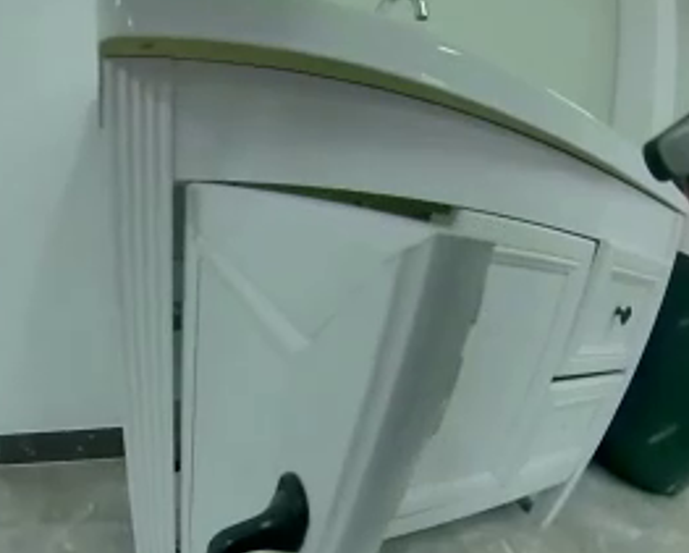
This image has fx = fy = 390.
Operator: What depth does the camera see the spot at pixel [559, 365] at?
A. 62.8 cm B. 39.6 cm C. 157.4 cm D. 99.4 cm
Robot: A
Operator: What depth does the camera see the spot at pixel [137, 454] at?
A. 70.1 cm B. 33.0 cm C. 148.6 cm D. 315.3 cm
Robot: B
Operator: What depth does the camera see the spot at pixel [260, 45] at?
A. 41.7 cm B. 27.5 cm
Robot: B
